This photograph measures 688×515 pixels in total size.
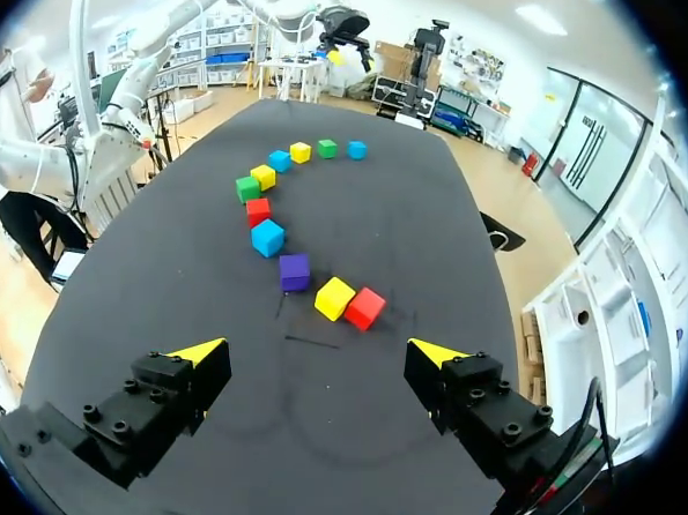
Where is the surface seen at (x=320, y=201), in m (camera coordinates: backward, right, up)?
(-0.388, -0.037, 0.091)

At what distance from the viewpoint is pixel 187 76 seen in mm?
2829

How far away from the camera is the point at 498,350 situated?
274mm

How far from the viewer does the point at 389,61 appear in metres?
2.715

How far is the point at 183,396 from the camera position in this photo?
0.189ft

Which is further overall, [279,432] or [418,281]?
[418,281]

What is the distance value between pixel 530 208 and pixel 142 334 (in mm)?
3446

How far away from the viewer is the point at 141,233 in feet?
0.905

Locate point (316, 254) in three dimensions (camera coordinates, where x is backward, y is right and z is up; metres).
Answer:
(-0.318, -0.036, 0.004)

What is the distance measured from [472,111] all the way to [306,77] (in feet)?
9.766

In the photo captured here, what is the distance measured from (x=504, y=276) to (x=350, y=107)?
9.557 ft

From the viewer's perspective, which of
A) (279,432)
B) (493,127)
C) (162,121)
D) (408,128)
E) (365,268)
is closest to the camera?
(279,432)

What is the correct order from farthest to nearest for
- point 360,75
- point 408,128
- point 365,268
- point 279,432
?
point 360,75, point 408,128, point 365,268, point 279,432

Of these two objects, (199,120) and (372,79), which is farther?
(372,79)

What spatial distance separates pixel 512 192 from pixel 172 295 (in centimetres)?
339.6

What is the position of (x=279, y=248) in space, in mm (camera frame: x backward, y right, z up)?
(-308, -83, 11)

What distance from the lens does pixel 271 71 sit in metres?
2.875

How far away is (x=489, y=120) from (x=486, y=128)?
18.4 centimetres

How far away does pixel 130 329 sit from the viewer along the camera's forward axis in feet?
0.630

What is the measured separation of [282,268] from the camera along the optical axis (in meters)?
0.259

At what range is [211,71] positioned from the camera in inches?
116.01

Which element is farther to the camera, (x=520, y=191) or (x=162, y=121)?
(x=520, y=191)

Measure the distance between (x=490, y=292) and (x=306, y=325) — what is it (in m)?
0.287
